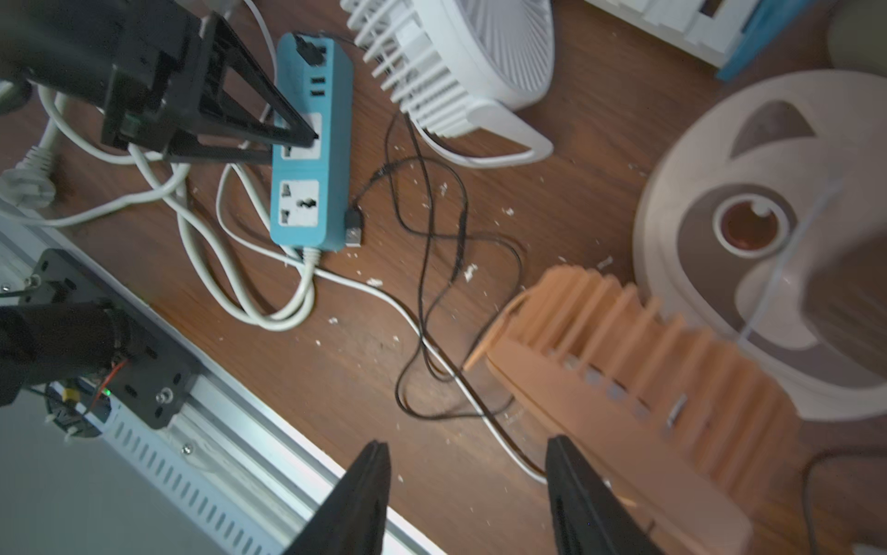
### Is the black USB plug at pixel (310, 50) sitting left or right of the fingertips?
Left.

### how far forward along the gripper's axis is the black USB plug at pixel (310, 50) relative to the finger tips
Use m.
Approximately 0.225 meters.

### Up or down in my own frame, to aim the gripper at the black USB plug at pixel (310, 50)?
Up.

